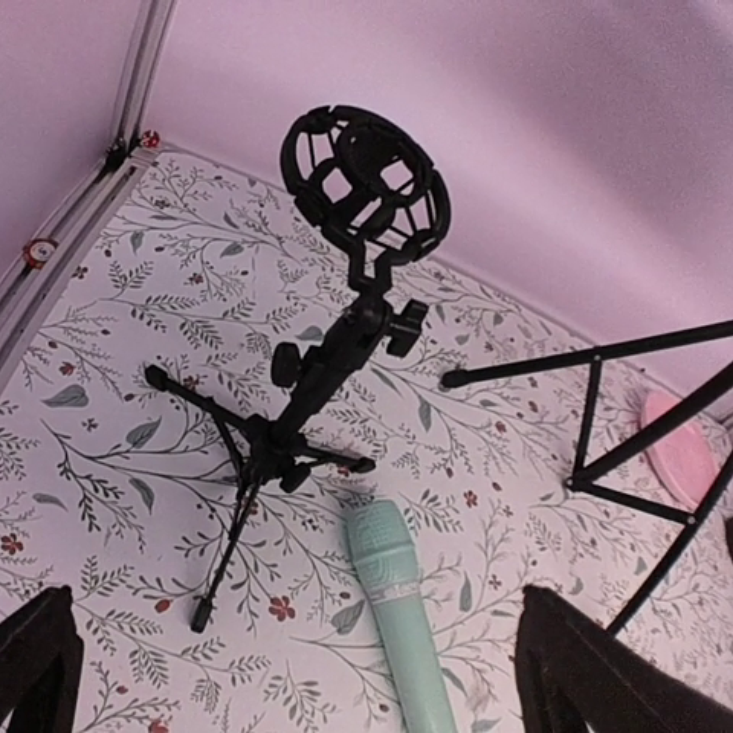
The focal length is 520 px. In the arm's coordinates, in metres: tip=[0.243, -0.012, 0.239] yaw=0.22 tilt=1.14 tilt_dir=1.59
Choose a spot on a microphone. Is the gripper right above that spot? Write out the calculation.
Microphone: at (379, 538)
Where the gripper would land: (145, 670)
Gap right in the image ≈ 0.149 m
Gap up in the image ≈ 0.098 m
Image right, in the arm's axes = (cos(yaw), sin(yaw)) = (cos(0.22), sin(0.22)) = (0.976, 0.218)
Image up, in the arm's axes = (-sin(yaw), cos(yaw)) = (-0.218, 0.976)
Move = gap right * image right + gap up * image up = 0.149 * (0.976, 0.218) + 0.098 * (-0.218, 0.976) = (0.124, 0.128) m
New position = tip + move = (0.243, -0.012) + (0.124, 0.128) = (0.367, 0.116) m
Distance to move = sqrt(0.124^2 + 0.128^2) = 0.178 m
Lined up (within 0.02 m)? 0.178 >= 0.02, so no
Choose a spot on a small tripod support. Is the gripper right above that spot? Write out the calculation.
Small tripod support: at (701, 335)
Where the gripper would land: (145, 670)
Gap right in the image ≈ 0.359 m
Gap up in the image ≈ 0.202 m
Image right, in the arm's axes = (cos(yaw), sin(yaw)) = (cos(0.22), sin(0.22)) = (0.976, 0.218)
Image up, in the arm's axes = (-sin(yaw), cos(yaw)) = (-0.218, 0.976)
Move = gap right * image right + gap up * image up = 0.359 * (0.976, 0.218) + 0.202 * (-0.218, 0.976) = (0.306, 0.275) m
New position = tip + move = (0.243, -0.012) + (0.306, 0.275) = (0.549, 0.263) m
Distance to move = sqrt(0.306^2 + 0.275^2) = 0.411 m
Lined up (within 0.02 m)? 0.411 >= 0.02, so no
